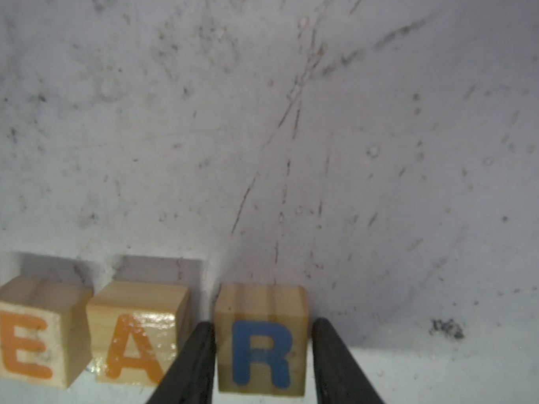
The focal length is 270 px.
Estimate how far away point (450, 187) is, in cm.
8.4
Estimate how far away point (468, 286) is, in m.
0.091
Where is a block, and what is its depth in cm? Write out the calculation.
Position in the image: (261, 313)
Edges: (216, 339), (307, 341)
Span in pixels = √((307 - 216)² + (341 - 339)²) = 91 px
True span ≈ 2.9 cm
Depth = focal length × true span / span in pixels = 270 × 2.9 / 91 = 8.6 cm
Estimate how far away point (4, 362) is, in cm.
9.4
